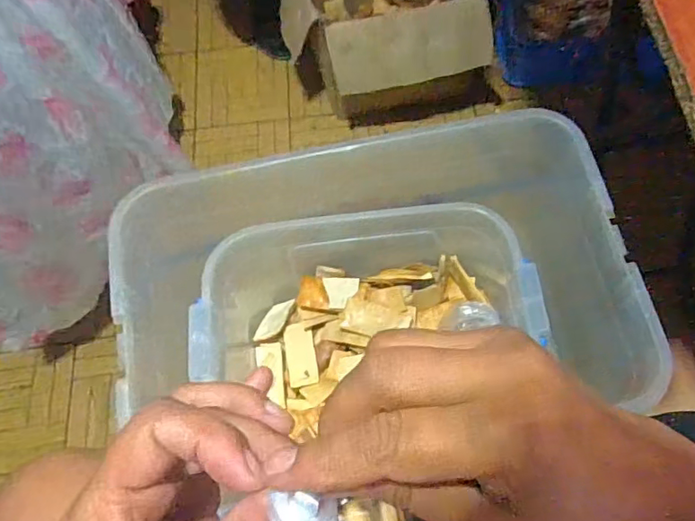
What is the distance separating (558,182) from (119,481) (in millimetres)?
533

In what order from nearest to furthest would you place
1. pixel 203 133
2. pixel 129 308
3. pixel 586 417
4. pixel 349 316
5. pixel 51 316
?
pixel 586 417, pixel 129 308, pixel 349 316, pixel 51 316, pixel 203 133

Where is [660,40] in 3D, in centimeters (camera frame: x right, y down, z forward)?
(22.2, -15.6, 36.9)

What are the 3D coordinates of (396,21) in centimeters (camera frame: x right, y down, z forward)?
(9.2, -41.0, 97.4)

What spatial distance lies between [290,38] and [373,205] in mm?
552

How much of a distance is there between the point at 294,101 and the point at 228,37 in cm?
23.9

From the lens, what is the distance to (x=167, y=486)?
20.0 cm

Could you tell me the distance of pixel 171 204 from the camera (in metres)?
0.594

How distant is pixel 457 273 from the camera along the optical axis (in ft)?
2.239

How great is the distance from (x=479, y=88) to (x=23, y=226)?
34.90 inches

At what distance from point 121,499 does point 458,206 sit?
460 mm

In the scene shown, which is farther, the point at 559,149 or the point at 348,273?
the point at 348,273

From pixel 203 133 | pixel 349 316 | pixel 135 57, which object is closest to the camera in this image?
pixel 349 316

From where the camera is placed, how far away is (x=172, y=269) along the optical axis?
61.0cm

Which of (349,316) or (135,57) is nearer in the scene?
(349,316)

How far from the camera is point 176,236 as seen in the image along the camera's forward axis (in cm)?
60.7

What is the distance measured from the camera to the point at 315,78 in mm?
1224

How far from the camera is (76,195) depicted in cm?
88.6

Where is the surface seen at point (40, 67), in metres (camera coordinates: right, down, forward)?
(-0.378, -0.241, 0.786)

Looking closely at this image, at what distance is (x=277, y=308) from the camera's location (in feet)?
2.383

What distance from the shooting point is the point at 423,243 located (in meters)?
0.666

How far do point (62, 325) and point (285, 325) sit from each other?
1.536 ft

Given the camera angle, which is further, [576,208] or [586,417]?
[576,208]
